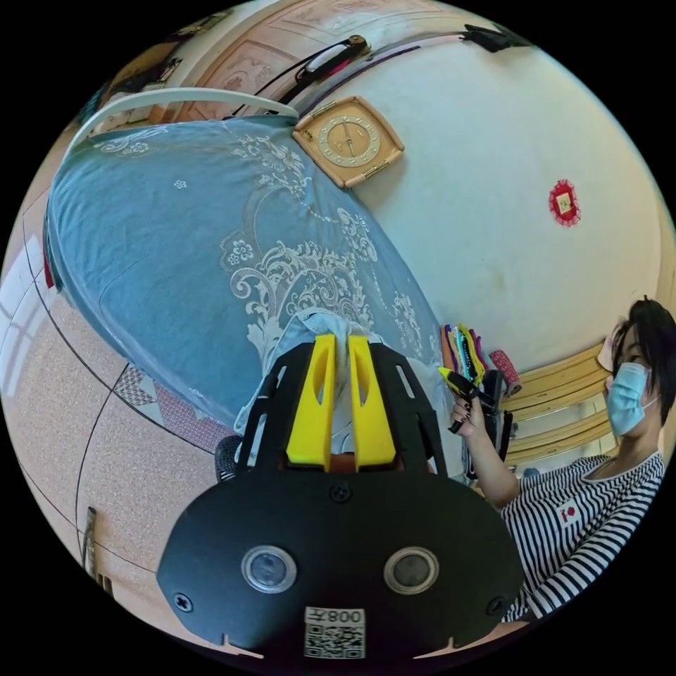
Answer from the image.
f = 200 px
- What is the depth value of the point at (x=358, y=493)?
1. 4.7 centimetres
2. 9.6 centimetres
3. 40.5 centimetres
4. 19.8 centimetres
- 1. 4.7 centimetres
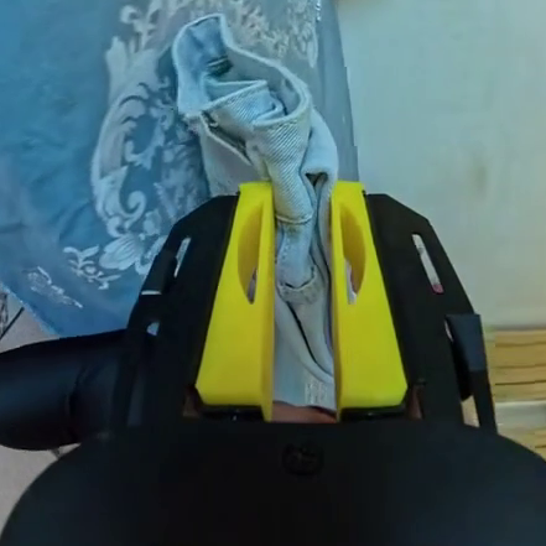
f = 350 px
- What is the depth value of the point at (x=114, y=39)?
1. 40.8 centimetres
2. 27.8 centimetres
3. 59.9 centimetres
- 2. 27.8 centimetres
